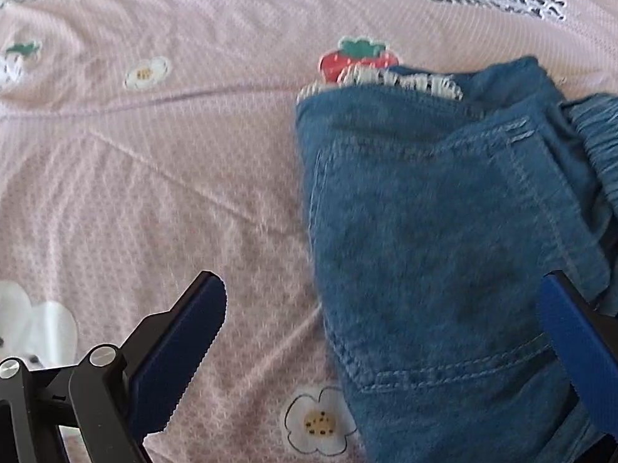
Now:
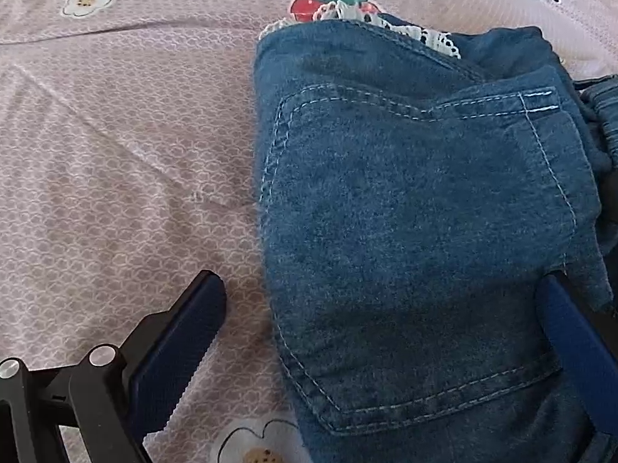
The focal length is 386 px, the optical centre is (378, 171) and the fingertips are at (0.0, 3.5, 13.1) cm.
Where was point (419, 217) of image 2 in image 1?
[416, 229]
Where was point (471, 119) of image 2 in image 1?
[462, 155]
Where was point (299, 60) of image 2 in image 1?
[329, 120]
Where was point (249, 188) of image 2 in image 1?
[301, 218]
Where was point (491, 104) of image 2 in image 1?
[477, 141]
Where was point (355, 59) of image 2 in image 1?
[371, 115]
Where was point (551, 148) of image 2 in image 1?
[526, 167]
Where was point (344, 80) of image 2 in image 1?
[363, 133]
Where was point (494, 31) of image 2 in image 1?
[491, 67]
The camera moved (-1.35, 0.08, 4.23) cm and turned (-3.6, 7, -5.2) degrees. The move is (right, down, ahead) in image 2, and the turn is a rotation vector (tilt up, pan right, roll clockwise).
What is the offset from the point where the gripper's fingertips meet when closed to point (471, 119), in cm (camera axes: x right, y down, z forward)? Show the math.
Same point in image 1: (462, 155)
Lens distortion: small
With the camera's turn undone = (462, 155) rotated by (3.6, -7, 5.2) degrees = (416, 137)
Disparity in x = 416 - 471 = -55 px
Pixels from centre = 416 - 378 = 38 px
Depth = (focal length · move right - pixels from centre · move ahead) / disparity = (386 · (-1.35) - 38 · 4.23) / (-55) = (-521.1 - 160.74) / (-55) = -681.84 / (-55) = 12.4 cm
Right of the camera = (x - centre x) · depth / focal length = (471 - 378) · 12.4 / 386 = 3.0 cm
Down from the camera = (y - centre y) · depth / focal length = (119 - 171) · 12.4 / 386 = -1.7 cm
Offset = (right, down, depth) - fingertips = (3.0, -1.7, 12.4) - (0.0, 3.5, 13.1) = (3.0, -5.2, -0.7) cm
If I closed now, would that point be between the fingertips? no
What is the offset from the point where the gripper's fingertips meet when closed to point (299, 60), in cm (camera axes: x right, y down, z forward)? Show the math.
Same point in image 1: (329, 120)
Lens distortion: too large to triangulate
Depth ≈ 12.2 cm
Right of the camera ≈ -2.6 cm
Down from the camera ≈ -3.7 cm
Offset = (right, down, depth) - fingertips = (-2.6, -3.7, 12.2) - (0.0, 3.5, 13.1) = (-2.6, -7.2, -0.9) cm
If I closed now, would that point be between the fingertips? no
